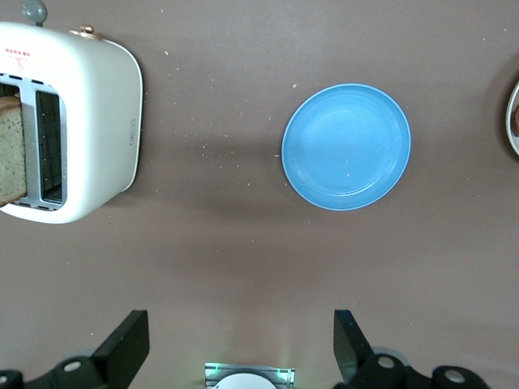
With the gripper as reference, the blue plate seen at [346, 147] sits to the right.
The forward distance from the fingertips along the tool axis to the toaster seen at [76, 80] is 0.178m.
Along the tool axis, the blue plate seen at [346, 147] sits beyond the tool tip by 0.349m.
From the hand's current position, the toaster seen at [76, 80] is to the left.
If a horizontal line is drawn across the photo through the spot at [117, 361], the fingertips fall above it.
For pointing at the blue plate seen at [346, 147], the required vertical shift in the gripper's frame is up.
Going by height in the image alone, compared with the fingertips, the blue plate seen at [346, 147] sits higher.
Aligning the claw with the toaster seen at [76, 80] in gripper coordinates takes 0.185m to the left and 0.170m up.
